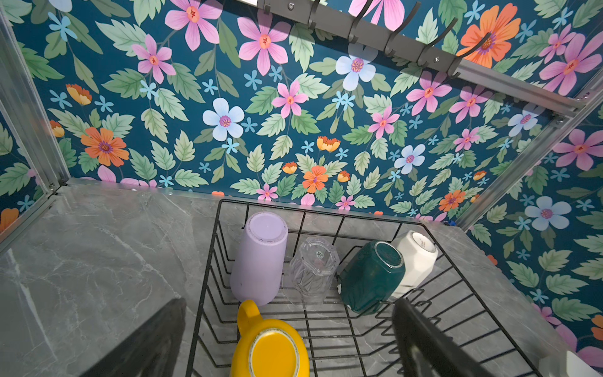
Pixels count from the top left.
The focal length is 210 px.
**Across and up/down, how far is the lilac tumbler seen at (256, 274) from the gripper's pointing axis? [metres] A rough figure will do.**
In the gripper frame, pointing the fingers straight at the lilac tumbler seen at (256, 274) calls for a shift of 0.04 metres to the left and 0.15 metres down.

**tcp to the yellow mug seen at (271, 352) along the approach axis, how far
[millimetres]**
For the fingertips to be even with the yellow mug seen at (271, 352), the arm must advance 61 millimetres.

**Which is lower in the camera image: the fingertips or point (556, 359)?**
In the camera image, point (556, 359) appears lower than the fingertips.

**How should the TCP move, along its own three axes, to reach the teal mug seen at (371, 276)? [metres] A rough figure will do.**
Using the gripper's own axes, the move from the fingertips to the teal mug seen at (371, 276) is 0.13 metres to the right, 0.17 metres down and 0.17 metres forward.

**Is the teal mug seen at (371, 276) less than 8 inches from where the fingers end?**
nope

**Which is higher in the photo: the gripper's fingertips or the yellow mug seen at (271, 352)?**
In the photo, the gripper's fingertips appear higher than the yellow mug seen at (271, 352).

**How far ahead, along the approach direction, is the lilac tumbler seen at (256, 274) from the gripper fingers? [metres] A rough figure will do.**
Counting only the direction the gripper points, the lilac tumbler seen at (256, 274) is ahead of the jaw tips by 0.16 metres.

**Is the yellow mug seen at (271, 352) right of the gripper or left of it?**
To reach the yellow mug seen at (271, 352), the hand has to go left.

